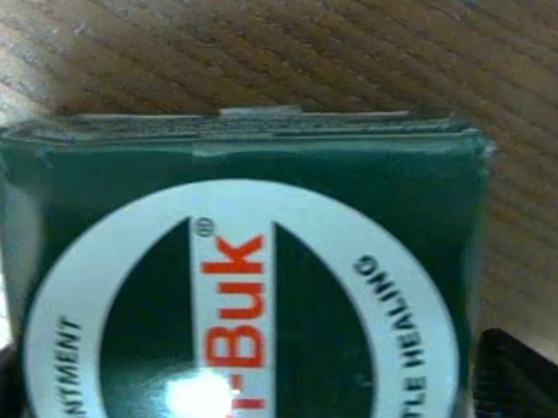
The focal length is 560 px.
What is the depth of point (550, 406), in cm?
6.5
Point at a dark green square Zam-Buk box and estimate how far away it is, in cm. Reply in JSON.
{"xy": [237, 246], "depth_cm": 6.9}
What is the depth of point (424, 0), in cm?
8.6
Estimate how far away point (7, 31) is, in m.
0.09
